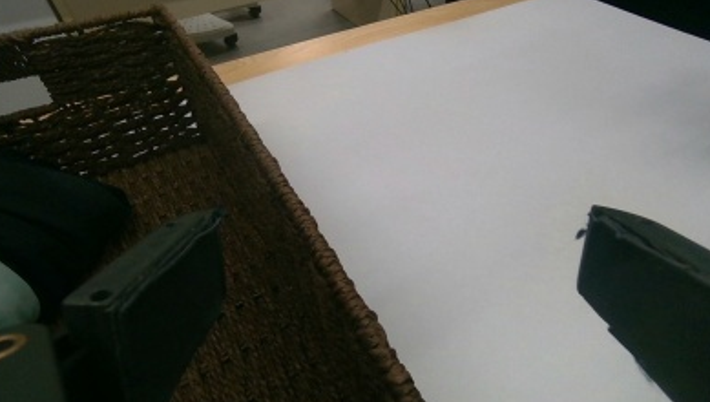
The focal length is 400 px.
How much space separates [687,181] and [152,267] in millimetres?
391

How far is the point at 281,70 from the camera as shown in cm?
45.6

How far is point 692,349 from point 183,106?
35.8cm

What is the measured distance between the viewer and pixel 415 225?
291mm

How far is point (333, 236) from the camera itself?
11.26 inches

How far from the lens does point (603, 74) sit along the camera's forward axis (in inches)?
17.07

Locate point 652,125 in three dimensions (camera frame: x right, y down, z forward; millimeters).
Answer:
(281, -72, 367)

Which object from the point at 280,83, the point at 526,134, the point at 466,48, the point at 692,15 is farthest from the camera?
the point at 692,15

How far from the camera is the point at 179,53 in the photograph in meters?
0.270

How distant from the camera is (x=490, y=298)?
248 mm

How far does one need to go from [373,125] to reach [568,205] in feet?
0.596

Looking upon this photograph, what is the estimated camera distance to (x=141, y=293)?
2.49 inches

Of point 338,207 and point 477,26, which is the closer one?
point 338,207

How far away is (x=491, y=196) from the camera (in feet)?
1.014

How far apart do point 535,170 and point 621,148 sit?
8.9 centimetres

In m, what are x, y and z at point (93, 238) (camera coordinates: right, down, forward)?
(-0.164, 0.024, 0.250)

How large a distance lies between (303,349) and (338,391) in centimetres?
3.2

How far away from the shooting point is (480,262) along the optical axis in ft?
0.874

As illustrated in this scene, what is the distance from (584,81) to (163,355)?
479mm

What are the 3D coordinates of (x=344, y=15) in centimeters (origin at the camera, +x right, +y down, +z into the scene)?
(-5.6, -95.9, 204.4)

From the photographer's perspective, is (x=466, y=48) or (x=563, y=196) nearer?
(x=563, y=196)

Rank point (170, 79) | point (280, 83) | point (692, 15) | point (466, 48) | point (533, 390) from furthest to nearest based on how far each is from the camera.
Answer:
point (692, 15), point (466, 48), point (280, 83), point (170, 79), point (533, 390)

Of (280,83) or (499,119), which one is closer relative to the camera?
(499,119)
